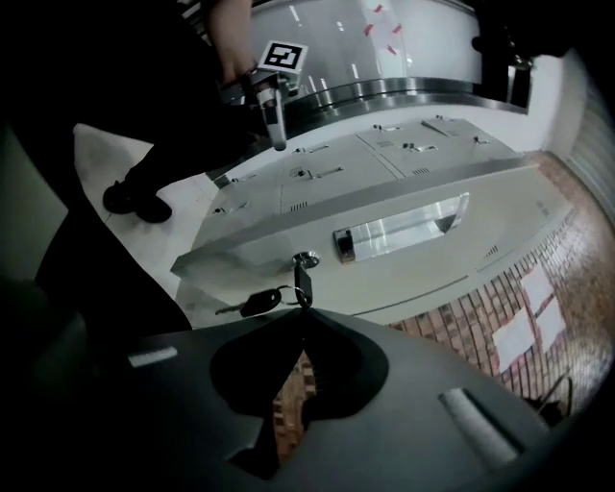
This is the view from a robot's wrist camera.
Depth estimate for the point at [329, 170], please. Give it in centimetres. ~56.0 cm
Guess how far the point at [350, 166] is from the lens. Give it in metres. ~0.529 m
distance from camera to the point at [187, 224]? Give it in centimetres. ~62.2 cm
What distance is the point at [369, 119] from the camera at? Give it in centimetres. ~65.3 cm
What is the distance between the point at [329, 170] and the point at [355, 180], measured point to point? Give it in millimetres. ~141 mm
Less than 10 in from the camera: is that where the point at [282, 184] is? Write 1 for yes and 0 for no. 0
